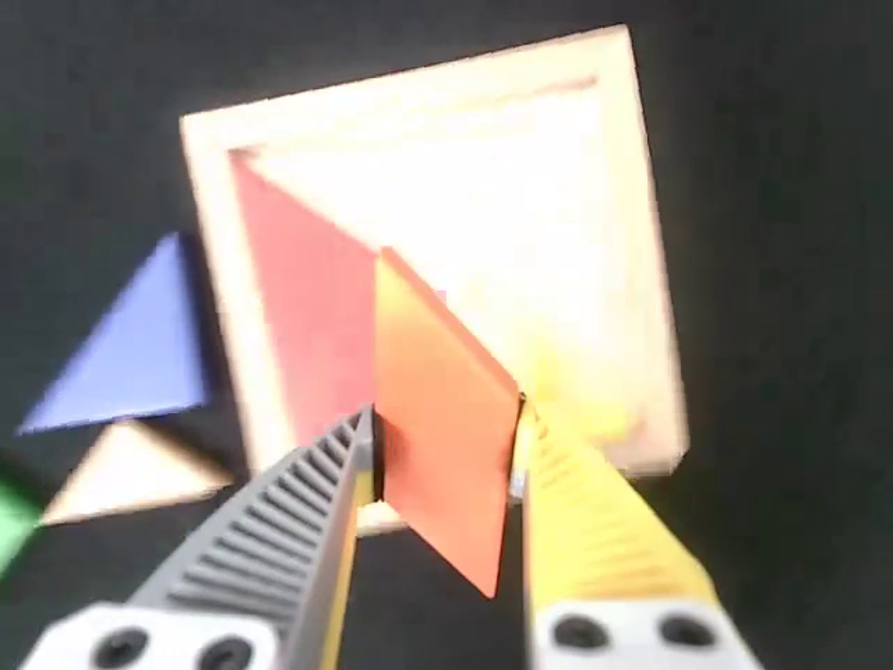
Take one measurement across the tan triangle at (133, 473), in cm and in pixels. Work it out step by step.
True size ≈ 2.5 cm
Edge pixels: (125, 422), (140, 508)
Size in the image = √((140 - 125)² + (508 - 422)²) = 87 px
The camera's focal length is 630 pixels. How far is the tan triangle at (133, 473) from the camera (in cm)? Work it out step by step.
Depth = focal length × true size / size in the image = 630 × 2.5 / 87 = 18.1 cm
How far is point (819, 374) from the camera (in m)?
0.189
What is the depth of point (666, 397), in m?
0.181
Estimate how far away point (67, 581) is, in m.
0.181
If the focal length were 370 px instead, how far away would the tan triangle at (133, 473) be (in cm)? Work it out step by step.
Depth = focal length × true size / size in the image = 370 × 2.5 / 87 = 10.6 cm
